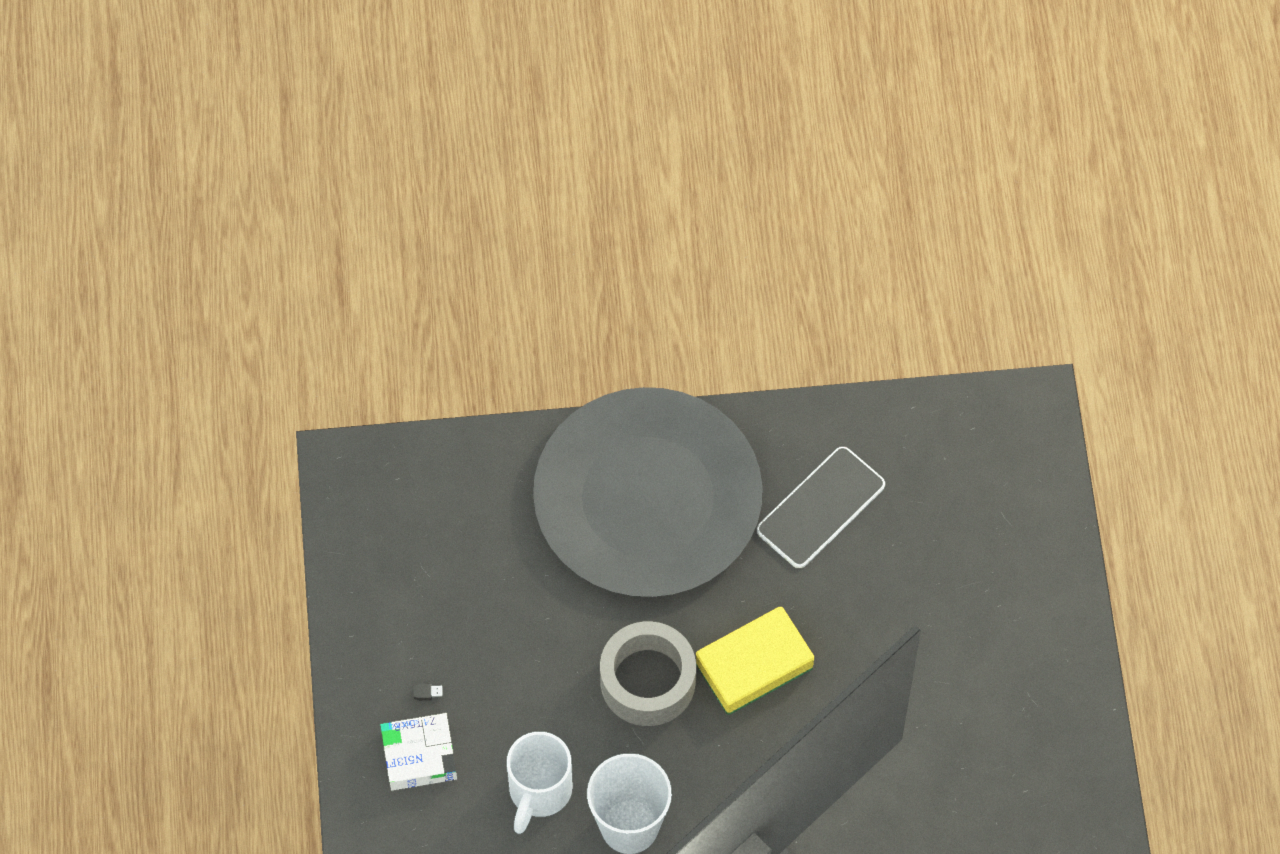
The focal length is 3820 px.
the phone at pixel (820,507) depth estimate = 4.36 m
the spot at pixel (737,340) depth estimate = 5.32 m
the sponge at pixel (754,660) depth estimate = 4.26 m
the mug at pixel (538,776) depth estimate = 4.23 m
